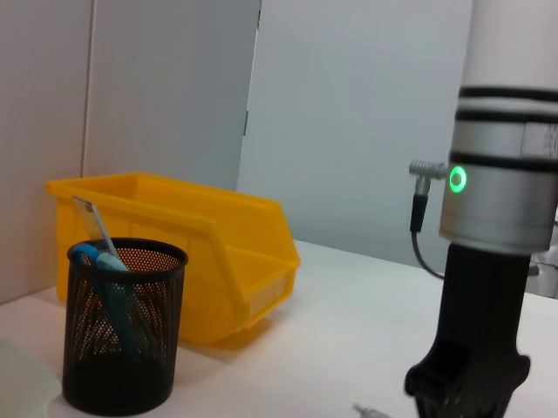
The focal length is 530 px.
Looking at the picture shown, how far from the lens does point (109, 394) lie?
36.0 cm

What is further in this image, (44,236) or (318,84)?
(318,84)

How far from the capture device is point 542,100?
0.265m

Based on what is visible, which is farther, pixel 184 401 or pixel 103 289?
pixel 184 401

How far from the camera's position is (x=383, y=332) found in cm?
57.3

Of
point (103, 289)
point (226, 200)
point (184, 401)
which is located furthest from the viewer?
point (226, 200)

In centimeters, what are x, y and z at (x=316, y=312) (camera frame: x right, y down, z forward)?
(4.9, 11.5, 60.4)

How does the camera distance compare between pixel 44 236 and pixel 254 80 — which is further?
pixel 254 80

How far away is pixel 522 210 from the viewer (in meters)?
0.274

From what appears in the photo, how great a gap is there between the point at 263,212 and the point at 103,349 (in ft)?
0.831

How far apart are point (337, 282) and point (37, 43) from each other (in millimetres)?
454

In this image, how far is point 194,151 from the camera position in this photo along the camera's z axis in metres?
0.801

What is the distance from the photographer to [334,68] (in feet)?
2.965

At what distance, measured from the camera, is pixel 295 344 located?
515 mm

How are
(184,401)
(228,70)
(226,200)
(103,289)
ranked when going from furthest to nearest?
(228,70) → (226,200) → (184,401) → (103,289)

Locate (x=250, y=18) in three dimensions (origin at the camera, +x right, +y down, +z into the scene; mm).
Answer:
(-36, -319, 884)

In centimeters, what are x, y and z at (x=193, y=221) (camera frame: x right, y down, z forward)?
(-6.7, 0.9, 45.0)

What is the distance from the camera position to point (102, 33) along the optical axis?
1.867 feet

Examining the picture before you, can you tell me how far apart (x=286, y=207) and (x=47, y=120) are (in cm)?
51.2

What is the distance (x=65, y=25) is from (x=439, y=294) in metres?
0.556

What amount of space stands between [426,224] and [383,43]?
1.048 feet

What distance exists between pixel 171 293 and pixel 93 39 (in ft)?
1.075

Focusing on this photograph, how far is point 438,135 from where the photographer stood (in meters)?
0.899
